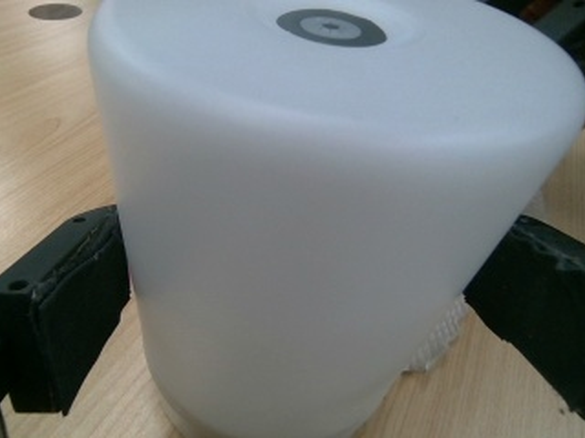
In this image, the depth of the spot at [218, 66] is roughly 5.1 cm.
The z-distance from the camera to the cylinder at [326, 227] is 5.2 cm.
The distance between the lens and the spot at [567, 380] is 7.4 cm.
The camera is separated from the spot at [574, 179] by 27.7 cm.
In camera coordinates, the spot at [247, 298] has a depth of 6.3 cm.
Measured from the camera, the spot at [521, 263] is 8.1 cm away.
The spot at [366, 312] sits 6.5 cm from the camera.
